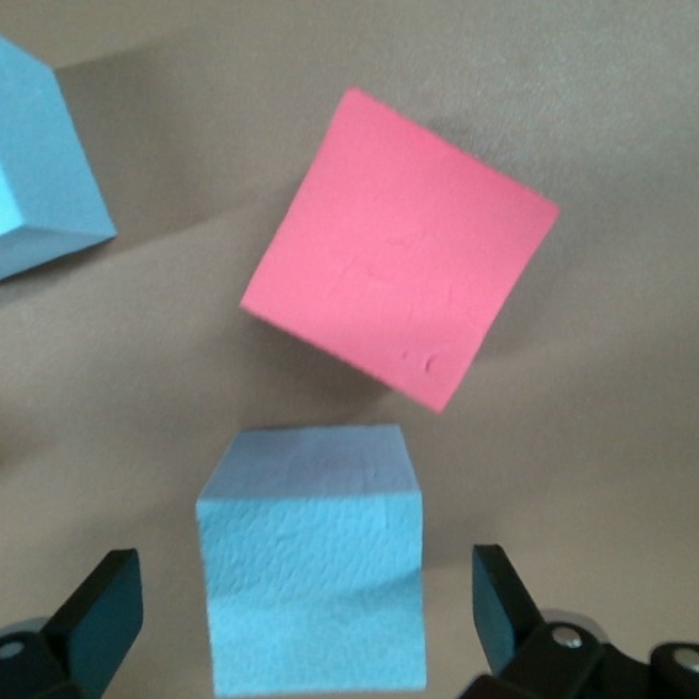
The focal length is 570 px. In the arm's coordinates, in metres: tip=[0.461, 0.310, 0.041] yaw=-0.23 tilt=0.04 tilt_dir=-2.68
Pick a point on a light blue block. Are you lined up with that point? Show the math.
Light blue block: at (309, 513)
Spot straight below the gripper: (307, 556)
Error right in the image ≈ 0.002 m
Error up in the image ≈ 0.019 m
Image right, in the arm's axes = (cos(yaw), sin(yaw)) = (cos(-0.23), sin(-0.23)) = (0.974, -0.228)
Image up, in the arm's axes = (-sin(yaw), cos(yaw)) = (0.228, 0.974)
Move = error right × image right + error up × image up = 0.002 × (0.974, -0.228) + 0.019 × (0.228, 0.974) = (0.006, 0.018) m
Target = tip + move = (0.461, 0.310) + (0.006, 0.018) = (0.467, 0.328) m
Distance to move = √(0.006² + 0.018²) = 0.019 m
Lined up (within 0.02 m)? 0.019 < 0.02, so yes
